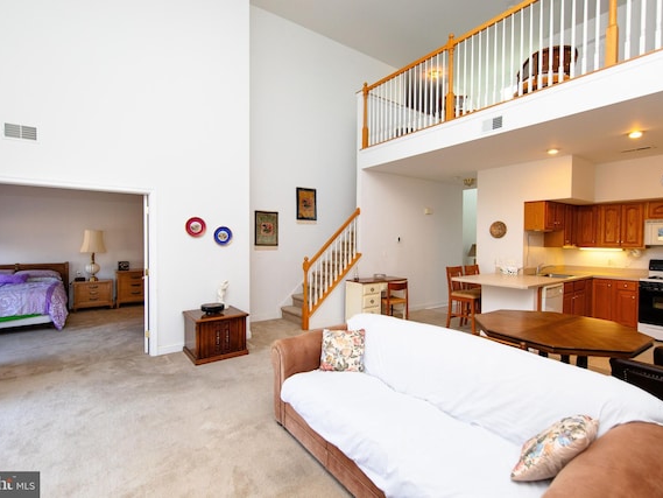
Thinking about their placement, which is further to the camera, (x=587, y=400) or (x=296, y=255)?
(x=296, y=255)

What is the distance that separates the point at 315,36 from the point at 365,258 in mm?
4414

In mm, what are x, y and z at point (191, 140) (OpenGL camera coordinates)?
(-1838, 1423, -4420)

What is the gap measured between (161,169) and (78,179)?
860 mm

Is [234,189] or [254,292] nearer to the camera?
[234,189]

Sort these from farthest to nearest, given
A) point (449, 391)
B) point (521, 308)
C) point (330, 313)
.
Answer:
point (330, 313)
point (521, 308)
point (449, 391)

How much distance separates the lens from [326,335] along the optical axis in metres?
2.73

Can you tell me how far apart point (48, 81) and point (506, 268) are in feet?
21.0

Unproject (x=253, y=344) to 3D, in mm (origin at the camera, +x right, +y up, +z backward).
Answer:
(-1081, -1321, -4654)

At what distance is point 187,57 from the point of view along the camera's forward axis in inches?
172

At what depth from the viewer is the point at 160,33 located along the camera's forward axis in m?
4.21

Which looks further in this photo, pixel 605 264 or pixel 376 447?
pixel 605 264

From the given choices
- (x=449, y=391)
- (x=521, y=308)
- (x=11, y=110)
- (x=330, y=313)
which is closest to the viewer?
(x=449, y=391)

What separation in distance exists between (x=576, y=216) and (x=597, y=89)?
3338 millimetres

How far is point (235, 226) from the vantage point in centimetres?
478

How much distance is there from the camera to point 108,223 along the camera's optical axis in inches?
290

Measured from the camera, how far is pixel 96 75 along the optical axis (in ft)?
12.6

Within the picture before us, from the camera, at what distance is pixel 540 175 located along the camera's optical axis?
201 inches

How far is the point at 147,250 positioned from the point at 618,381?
4.58 metres

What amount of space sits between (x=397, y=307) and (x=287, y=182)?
3123 millimetres

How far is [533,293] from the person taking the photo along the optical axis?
14.5 feet

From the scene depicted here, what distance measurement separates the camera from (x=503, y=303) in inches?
185

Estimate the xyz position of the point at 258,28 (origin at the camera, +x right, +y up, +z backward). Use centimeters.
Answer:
(-127, 382, -583)
